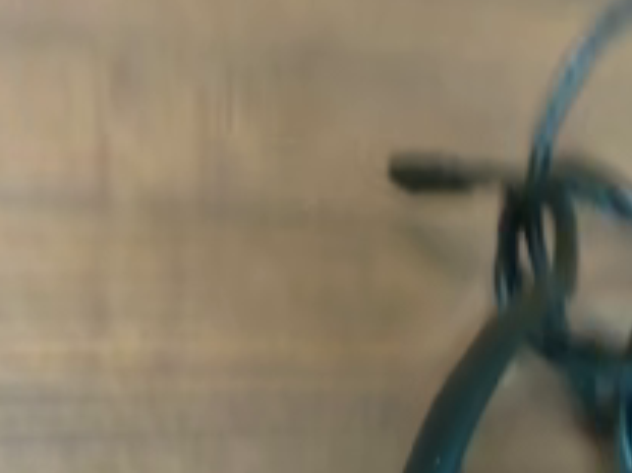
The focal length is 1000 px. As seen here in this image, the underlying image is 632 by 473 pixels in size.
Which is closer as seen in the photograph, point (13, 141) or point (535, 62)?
point (13, 141)

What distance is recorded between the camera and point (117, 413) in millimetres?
271

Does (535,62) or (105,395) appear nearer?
(105,395)

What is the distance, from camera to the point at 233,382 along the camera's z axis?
28.4 cm

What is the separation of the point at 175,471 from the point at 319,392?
4.8 cm

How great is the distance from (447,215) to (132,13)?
0.117 m

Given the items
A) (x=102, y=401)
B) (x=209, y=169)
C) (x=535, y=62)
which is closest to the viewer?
(x=102, y=401)

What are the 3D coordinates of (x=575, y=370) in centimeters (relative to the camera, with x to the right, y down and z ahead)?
(8.5, 4.4, 31.4)

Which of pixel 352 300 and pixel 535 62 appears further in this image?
pixel 535 62

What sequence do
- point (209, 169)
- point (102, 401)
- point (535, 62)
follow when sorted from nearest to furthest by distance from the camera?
point (102, 401), point (209, 169), point (535, 62)

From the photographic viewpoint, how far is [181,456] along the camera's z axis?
272 mm

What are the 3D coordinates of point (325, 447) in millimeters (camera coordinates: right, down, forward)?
(3, 62, 287)

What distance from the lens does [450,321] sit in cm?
31.4

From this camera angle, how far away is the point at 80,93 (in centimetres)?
29.9

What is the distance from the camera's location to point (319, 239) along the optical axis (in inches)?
12.14

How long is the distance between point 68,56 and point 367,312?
117 millimetres

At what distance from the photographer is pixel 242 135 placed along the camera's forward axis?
31.2 cm

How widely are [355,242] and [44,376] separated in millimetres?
102

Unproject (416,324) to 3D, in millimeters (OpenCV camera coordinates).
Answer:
(32, 28, 310)

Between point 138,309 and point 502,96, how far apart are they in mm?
152

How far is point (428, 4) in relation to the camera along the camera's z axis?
1.161ft

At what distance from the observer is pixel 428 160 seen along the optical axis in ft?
1.089

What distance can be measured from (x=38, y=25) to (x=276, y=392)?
128 millimetres
